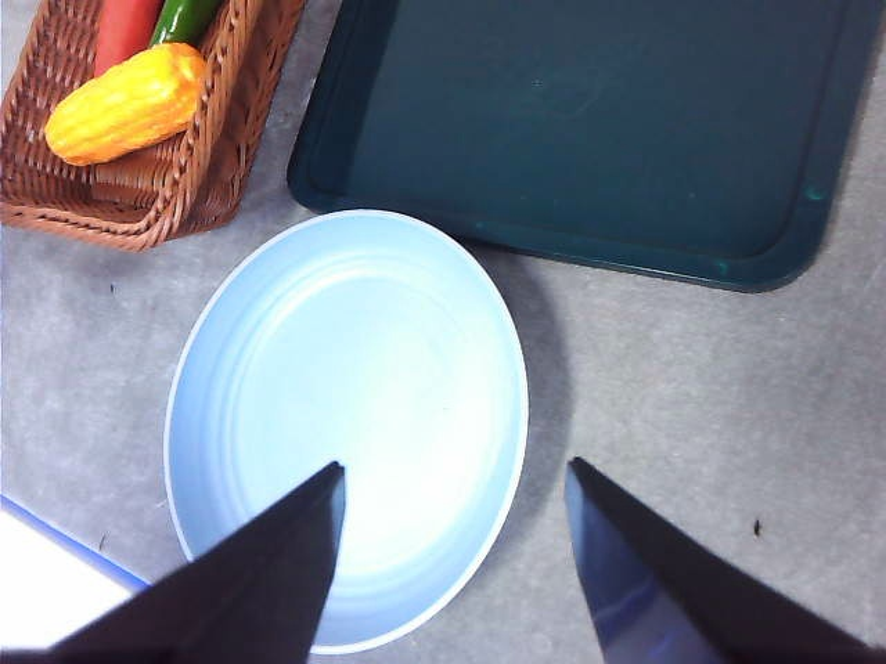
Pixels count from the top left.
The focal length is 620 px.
The plate near (357, 345) is the destination. Which way should the corn be pushed: left or right? Format: JSON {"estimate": "right"}
Considering only the vertical axis of the image, is the plate near (357, 345) down or up from the black tray near (659, 137)? Format: JSON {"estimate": "down"}
Which side of the image would the long red vegetable near (125, 40) move toward on its way to the black tray near (659, 137), the left or the right? Format: JSON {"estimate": "right"}
left or right: which way does the black tray near (659, 137) go to reach the green vegetable near (183, 21)? Format: JSON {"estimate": "left"}
To be placed on the green vegetable near (183, 21), does the black tray near (659, 137) have to go down or up in the frame? Format: JSON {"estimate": "up"}
When the plate near (357, 345) is moved to the corn, is the motion up or down in the image? Format: JSON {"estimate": "up"}
